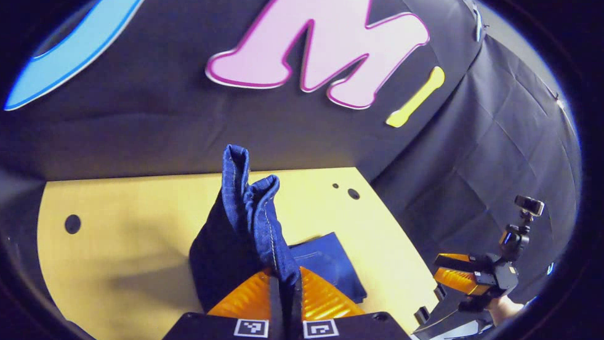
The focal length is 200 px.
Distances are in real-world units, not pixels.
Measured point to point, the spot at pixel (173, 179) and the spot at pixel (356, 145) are 57.1 cm apart.
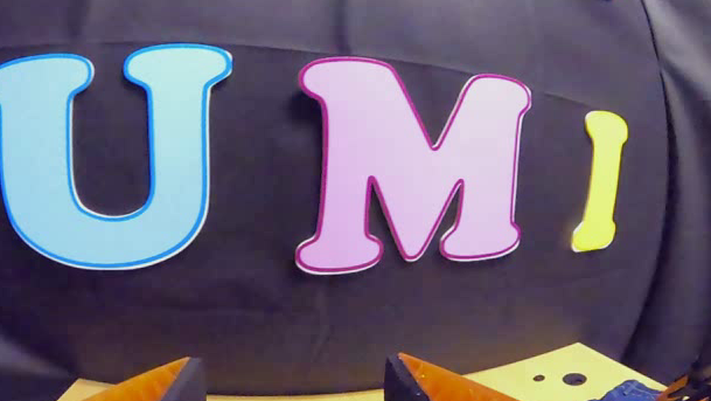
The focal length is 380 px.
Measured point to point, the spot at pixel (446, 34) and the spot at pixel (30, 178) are 60.6 cm apart.
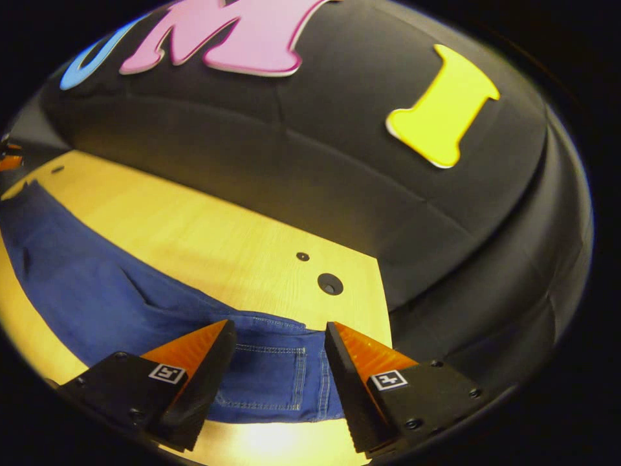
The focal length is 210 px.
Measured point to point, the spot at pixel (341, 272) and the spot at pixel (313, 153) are 26.9 cm apart.
